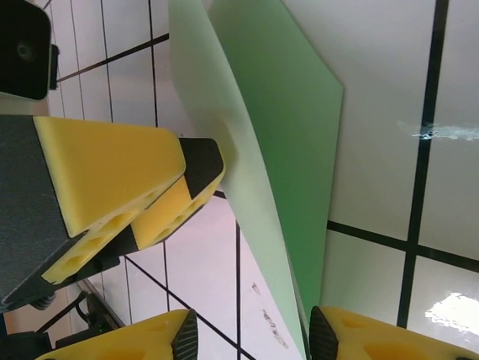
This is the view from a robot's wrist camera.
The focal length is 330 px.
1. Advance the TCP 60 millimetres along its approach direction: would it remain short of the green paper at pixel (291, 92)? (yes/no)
Yes
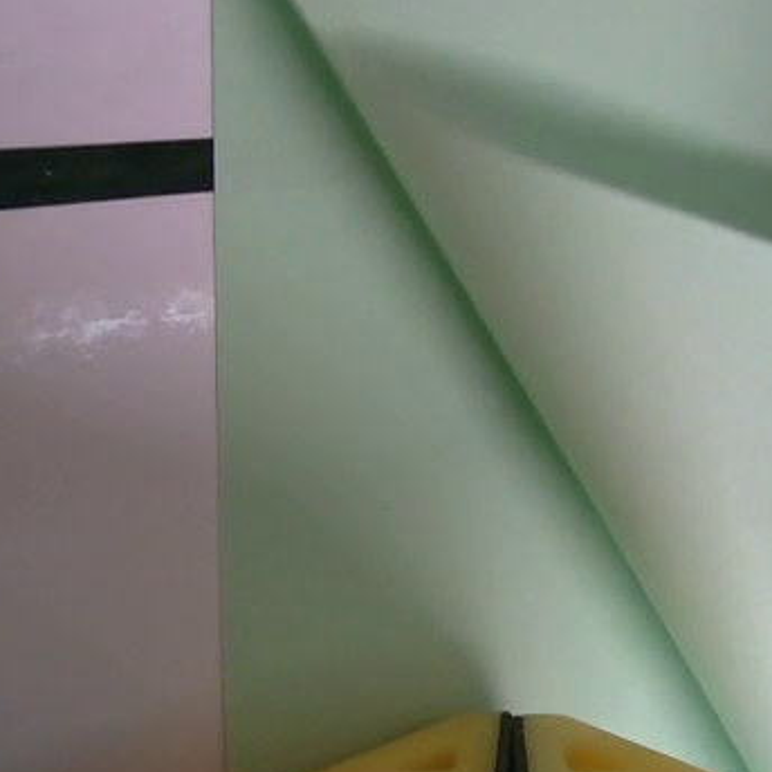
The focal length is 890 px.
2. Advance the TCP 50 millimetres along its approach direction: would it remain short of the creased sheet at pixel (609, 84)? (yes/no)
No
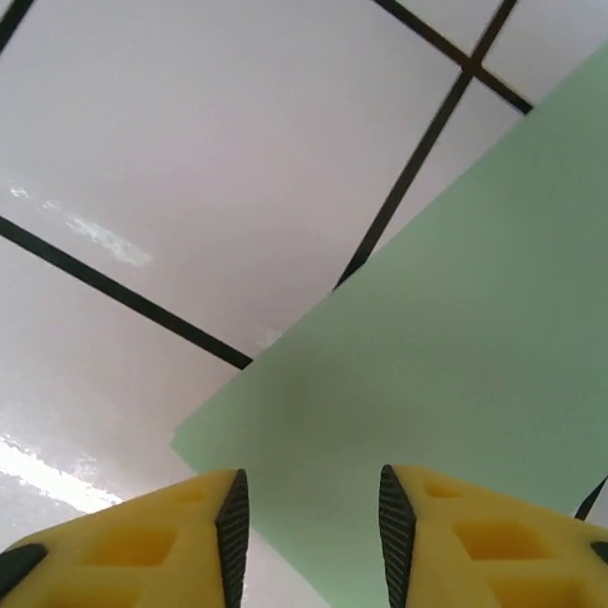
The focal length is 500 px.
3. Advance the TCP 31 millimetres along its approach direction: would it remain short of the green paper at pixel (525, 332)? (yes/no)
Yes
